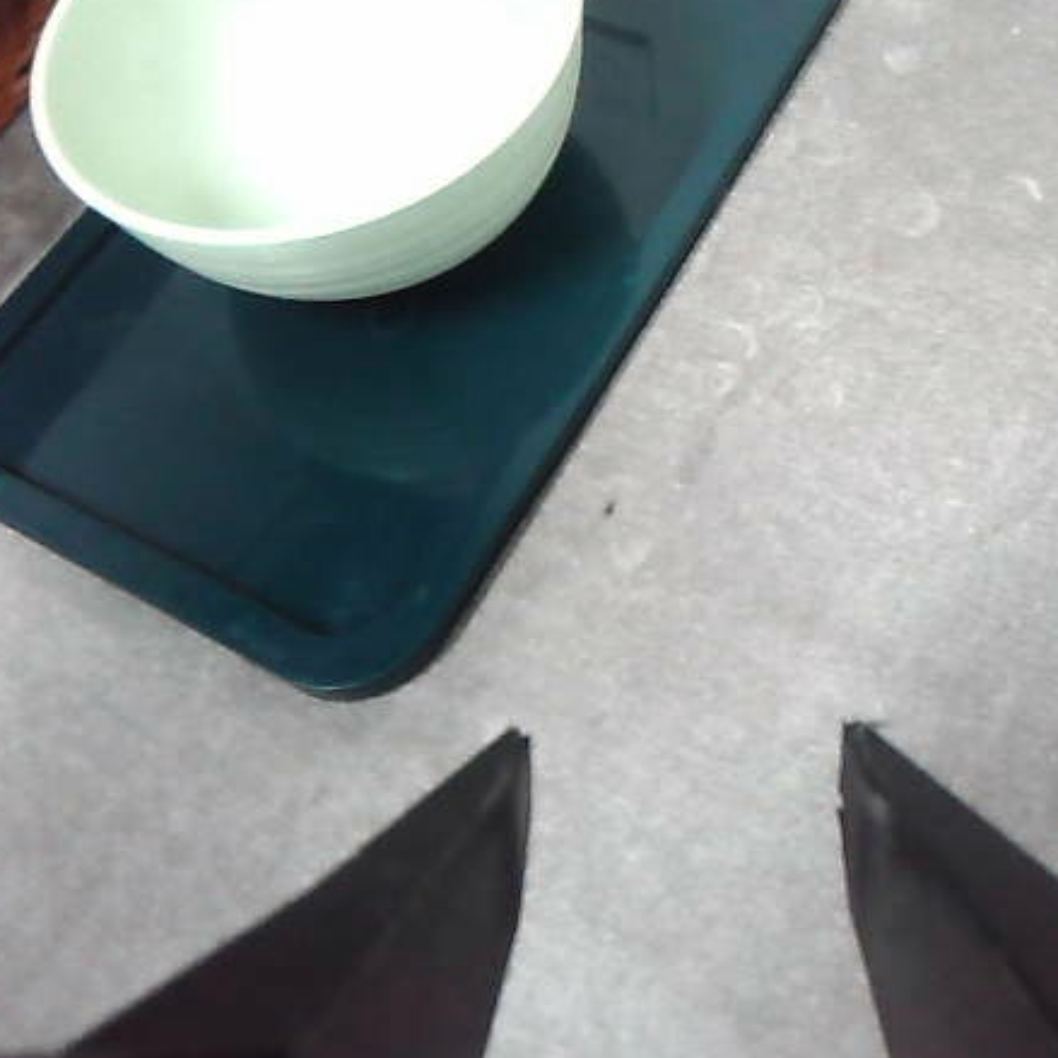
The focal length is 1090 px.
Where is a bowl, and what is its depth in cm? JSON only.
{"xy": [314, 95], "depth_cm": 30.4}
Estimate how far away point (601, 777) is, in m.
0.242
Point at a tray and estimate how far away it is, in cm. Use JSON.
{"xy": [369, 468], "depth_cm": 27.5}
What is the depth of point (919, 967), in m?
0.093
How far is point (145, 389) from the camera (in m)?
0.292
